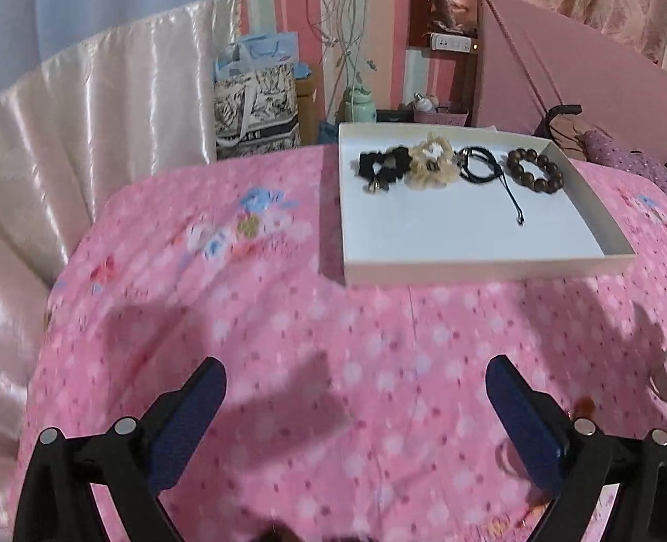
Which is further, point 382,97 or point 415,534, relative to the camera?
point 382,97

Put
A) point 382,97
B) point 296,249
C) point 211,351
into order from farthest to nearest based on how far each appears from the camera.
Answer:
1. point 382,97
2. point 296,249
3. point 211,351

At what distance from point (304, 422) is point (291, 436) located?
13mm

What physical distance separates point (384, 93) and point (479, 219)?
917 millimetres

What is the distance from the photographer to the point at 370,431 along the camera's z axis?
19.0 cm

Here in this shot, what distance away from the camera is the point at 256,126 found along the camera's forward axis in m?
0.667

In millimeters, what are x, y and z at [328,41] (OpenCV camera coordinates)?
(-31, -764, 859)

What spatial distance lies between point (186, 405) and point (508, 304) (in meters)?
0.255

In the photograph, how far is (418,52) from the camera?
886mm

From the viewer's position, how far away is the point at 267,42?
2.574 ft

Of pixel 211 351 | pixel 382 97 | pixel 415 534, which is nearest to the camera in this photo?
pixel 415 534

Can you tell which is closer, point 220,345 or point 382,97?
point 220,345

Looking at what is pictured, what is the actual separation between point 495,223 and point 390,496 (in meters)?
0.280

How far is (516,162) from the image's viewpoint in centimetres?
35.6

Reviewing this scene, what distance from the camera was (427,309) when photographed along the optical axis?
0.248 metres

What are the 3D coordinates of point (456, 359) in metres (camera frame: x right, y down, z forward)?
(0.091, 0.066, 0.219)

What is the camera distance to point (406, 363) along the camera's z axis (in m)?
0.220

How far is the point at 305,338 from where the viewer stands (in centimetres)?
23.6

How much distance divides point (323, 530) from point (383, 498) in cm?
4.4

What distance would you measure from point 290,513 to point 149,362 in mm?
153

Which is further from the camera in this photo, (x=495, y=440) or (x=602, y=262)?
(x=602, y=262)

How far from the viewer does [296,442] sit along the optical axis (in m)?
0.187

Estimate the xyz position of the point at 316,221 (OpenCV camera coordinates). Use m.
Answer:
(-0.017, -0.050, 0.315)
